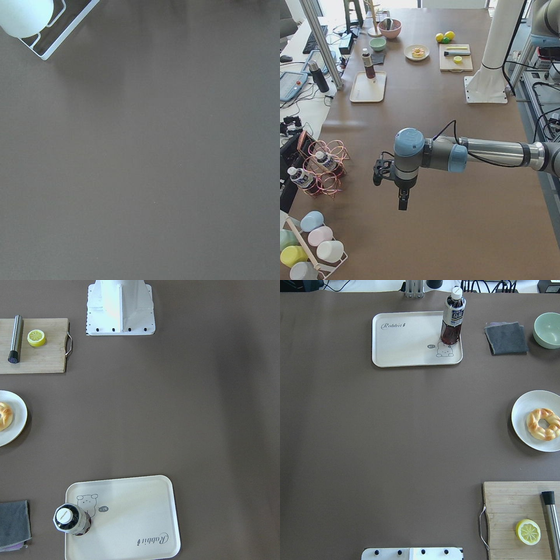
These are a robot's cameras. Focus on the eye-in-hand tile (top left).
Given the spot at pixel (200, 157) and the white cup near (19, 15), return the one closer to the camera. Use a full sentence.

The nearer to the camera, of the spot at pixel (200, 157) and the white cup near (19, 15), is the white cup near (19, 15).

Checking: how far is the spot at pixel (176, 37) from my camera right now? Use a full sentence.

The spot at pixel (176, 37) is at a depth of 16.1 in.

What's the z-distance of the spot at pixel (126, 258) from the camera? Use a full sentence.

The distance from the camera to the spot at pixel (126, 258) is 15.0 in.

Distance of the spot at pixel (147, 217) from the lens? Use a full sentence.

The spot at pixel (147, 217) appears at a camera distance of 15.1 in.

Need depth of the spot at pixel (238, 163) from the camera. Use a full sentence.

The spot at pixel (238, 163) is at a depth of 15.0 in.

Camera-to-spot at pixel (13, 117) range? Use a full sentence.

In this image, the depth of the spot at pixel (13, 117) is roughly 16.4 in.

